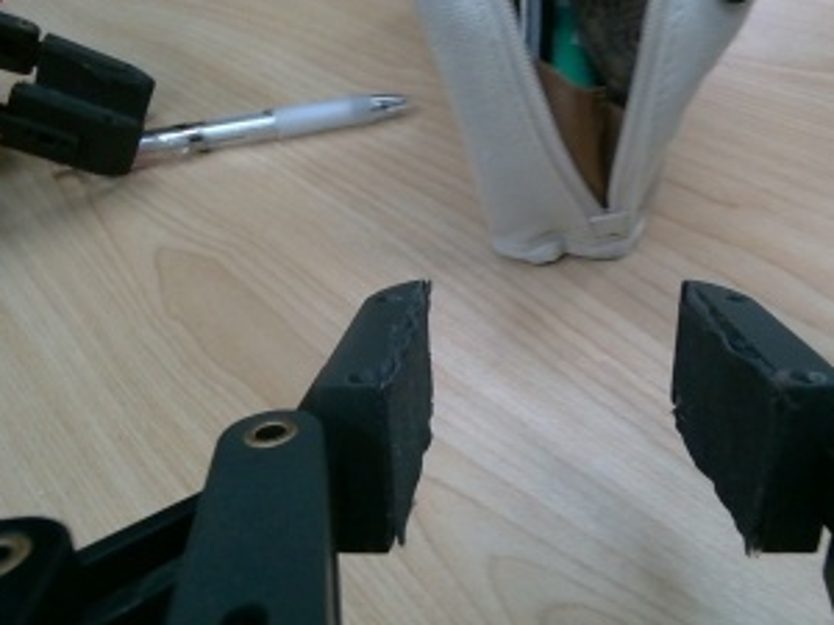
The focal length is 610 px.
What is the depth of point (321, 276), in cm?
19.2
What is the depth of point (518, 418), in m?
0.153
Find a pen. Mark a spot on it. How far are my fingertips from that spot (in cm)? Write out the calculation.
Where the fingertips would meet: at (552, 326), depth ≈ 11.2 cm
Pen: at (271, 123), depth ≈ 23.9 cm
Forward = object depth - fingertip depth = 23.9 - 11.2 = 12.7 cm
Right of the fingertips ≈ -10.1 cm
Down from the fingertips ≈ -7.3 cm
Distance = √(forward² + right² + down²) = √(12.7² + (-10.1)² + (-7.3)²) = 17.8 cm
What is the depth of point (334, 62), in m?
0.278
